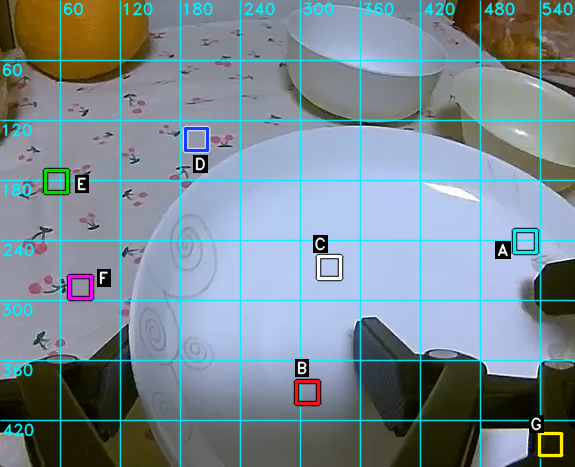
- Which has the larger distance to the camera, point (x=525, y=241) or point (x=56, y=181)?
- Point (x=56, y=181).
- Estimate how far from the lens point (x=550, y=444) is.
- Around 2.7 inches.
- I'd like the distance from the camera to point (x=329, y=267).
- Around 7.3 inches.
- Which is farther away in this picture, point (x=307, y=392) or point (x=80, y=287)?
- Point (x=80, y=287).
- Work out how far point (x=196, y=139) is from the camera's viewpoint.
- Around 12.0 inches.
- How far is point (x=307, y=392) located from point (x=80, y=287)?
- Around 4.5 inches.
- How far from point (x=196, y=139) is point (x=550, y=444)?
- Around 10.6 inches.
